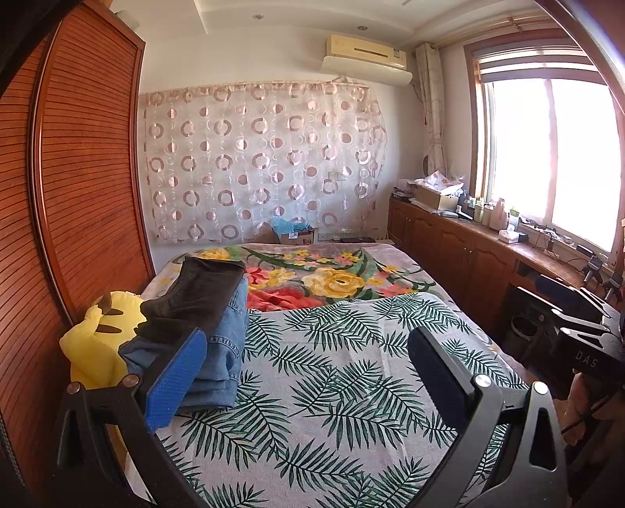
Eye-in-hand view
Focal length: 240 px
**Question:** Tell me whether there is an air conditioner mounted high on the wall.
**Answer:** Yes, there is.

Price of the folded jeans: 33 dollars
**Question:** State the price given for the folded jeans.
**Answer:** The folded jeans are priced at 33 dollars.

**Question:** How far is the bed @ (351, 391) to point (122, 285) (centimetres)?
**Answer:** ~102.1 cm

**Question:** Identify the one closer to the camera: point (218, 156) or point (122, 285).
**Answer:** point (122, 285)

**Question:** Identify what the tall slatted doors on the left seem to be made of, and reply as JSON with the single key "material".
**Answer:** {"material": "wood"}

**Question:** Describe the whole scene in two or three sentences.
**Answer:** This is a bedroom seen past the dark jaws of a gripper, with a bed covered in leaf-patterned and floral fabrics and some folded clothes lying on it. Reddish-brown slatted doors stand on the left, while a long wooden cabinet cluttered with small items runs beneath a bright window on the right. A sheer curtain with a circle pattern hangs on the far wall.

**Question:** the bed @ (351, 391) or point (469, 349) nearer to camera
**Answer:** the bed @ (351, 391)

